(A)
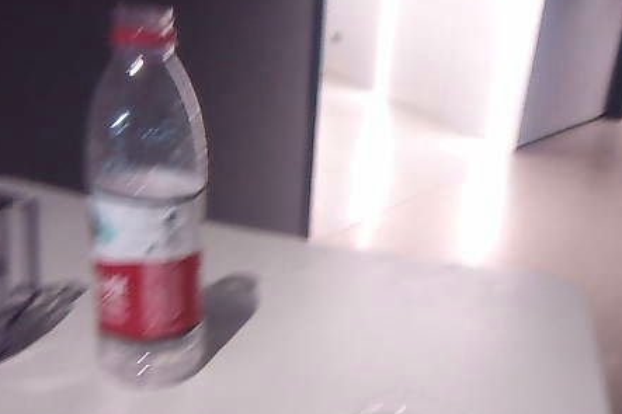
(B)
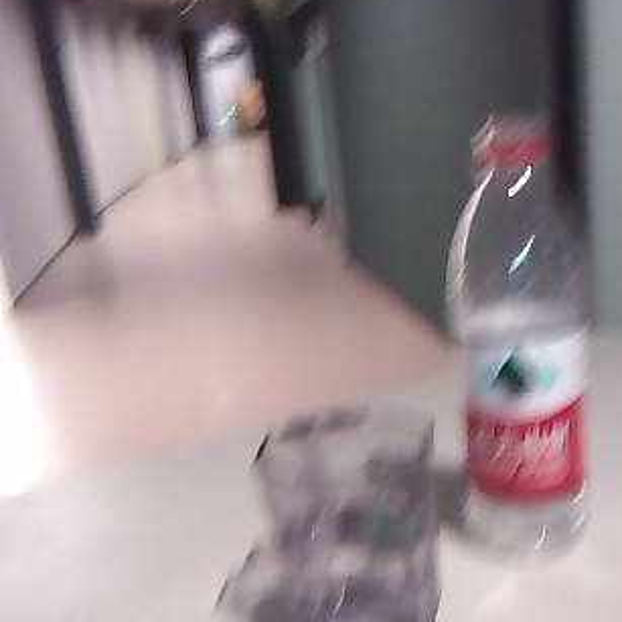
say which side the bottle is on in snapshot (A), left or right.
left
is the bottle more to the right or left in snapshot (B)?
right
